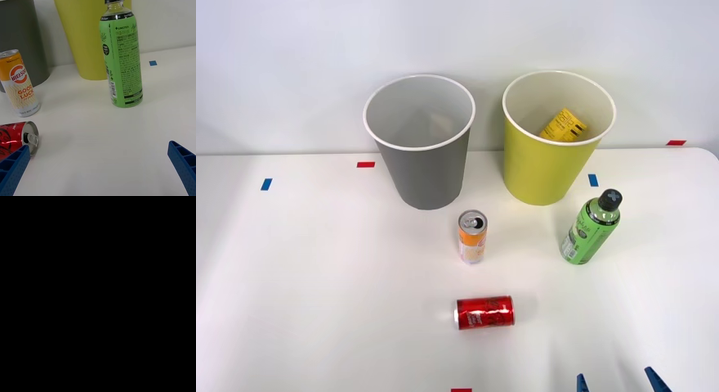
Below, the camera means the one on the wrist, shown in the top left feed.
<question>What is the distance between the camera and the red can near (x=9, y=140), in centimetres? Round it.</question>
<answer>27 cm.</answer>
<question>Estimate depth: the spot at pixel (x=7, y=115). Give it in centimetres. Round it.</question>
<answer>42 cm, roughly.</answer>
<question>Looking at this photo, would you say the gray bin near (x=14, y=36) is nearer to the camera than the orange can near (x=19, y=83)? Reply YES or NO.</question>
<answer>NO</answer>
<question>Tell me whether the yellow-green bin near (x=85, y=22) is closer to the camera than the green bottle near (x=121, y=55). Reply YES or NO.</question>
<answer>NO</answer>
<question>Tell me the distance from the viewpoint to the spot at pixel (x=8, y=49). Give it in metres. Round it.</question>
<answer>Its depth is about 0.47 m.</answer>
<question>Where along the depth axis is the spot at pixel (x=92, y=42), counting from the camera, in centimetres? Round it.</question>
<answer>The camera is 44 cm from the spot at pixel (x=92, y=42).</answer>
